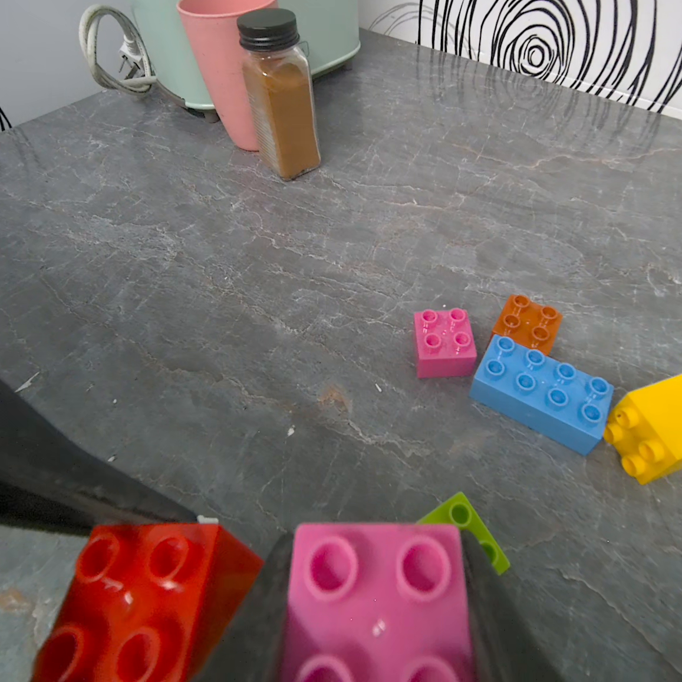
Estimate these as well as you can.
Side of the yellow brick seen at (x=670, y=422) with respect to the end effector: left or right?
Answer: right
Is the blue brick seen at (x=533, y=388) within a radius of 200 millimetres around the gripper fingertips?
Answer: yes
How far ahead of the fingertips, in the direction they point, is the yellow brick seen at (x=670, y=422) in mm? Just the number.
Answer: 78
